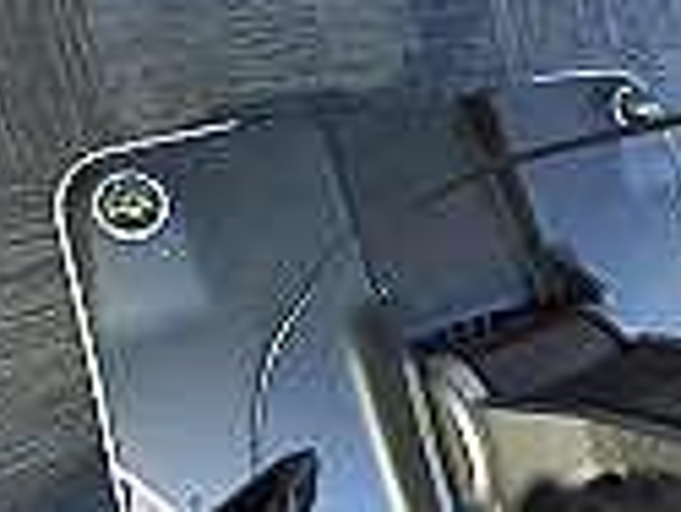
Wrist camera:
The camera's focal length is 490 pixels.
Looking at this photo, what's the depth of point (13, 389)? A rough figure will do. approximately 603 millimeters
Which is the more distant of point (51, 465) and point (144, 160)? point (51, 465)
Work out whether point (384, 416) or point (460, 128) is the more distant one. point (460, 128)
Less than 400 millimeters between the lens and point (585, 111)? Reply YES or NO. NO
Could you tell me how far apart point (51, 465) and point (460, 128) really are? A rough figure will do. approximately 627 millimeters
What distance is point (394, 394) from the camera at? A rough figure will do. approximately 388 millimeters
